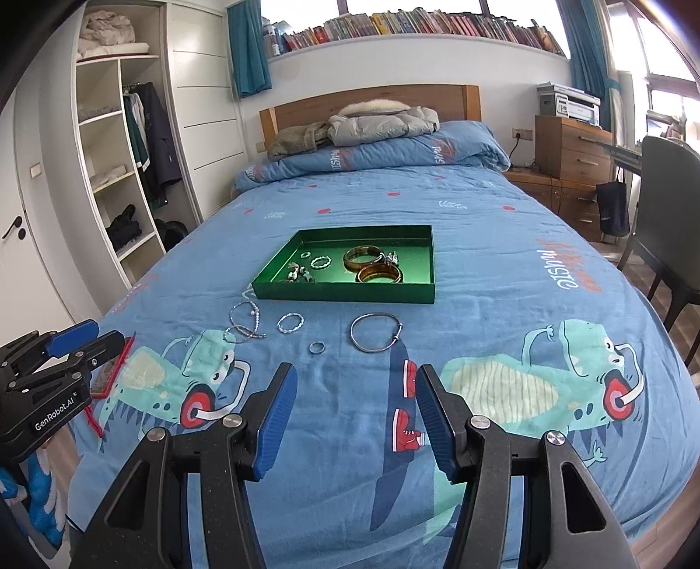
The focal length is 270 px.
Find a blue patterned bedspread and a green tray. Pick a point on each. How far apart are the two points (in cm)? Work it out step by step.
Blue patterned bedspread: at (533, 328), depth ≈ 30.5 cm
Green tray: at (411, 241), depth ≈ 54.5 cm
Gap across the image ≈ 20.1 cm
Depth gap = 54.5 − 30.5 = 24.0 cm
Distance = √(gap across the image² + depth gap²) = √(20.1² + 24.0²) = 31.3 cm
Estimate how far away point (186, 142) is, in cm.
118.2
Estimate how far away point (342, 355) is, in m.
0.330
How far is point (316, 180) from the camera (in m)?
1.218
